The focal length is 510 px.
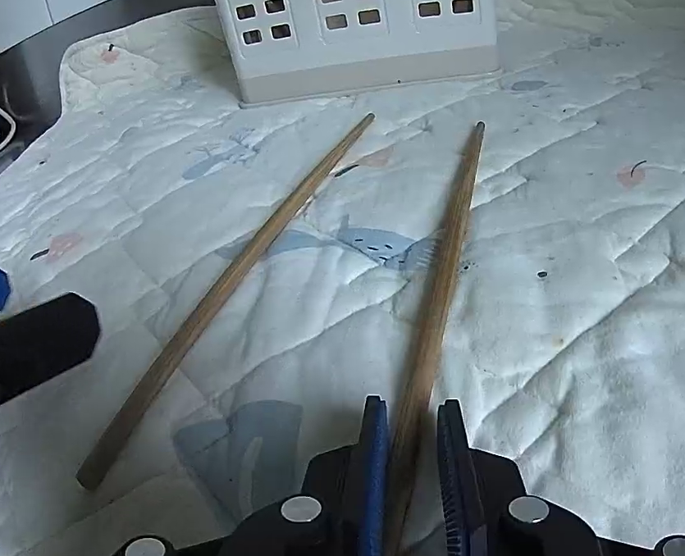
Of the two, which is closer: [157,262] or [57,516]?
[57,516]

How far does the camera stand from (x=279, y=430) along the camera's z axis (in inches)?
5.36

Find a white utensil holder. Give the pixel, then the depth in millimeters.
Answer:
[349, 2], 293 millimeters

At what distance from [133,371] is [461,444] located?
12.2 centimetres

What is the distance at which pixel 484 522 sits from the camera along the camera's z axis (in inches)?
2.89

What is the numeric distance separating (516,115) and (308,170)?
0.118m

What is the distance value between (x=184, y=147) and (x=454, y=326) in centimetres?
24.1

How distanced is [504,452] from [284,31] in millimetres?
300

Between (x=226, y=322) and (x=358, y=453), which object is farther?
(x=226, y=322)

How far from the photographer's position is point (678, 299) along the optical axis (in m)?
0.136

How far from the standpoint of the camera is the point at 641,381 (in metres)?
0.118

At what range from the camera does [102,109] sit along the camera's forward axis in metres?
0.483

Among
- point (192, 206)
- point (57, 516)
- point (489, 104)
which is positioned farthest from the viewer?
point (489, 104)

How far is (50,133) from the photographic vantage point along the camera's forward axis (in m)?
0.482

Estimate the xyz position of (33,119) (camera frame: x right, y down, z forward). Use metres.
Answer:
(-0.451, -0.225, 0.602)

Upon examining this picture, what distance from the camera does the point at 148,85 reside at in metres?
0.490

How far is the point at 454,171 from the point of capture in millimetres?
221

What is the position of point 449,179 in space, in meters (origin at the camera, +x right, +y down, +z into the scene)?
(0.047, -0.044, 0.216)
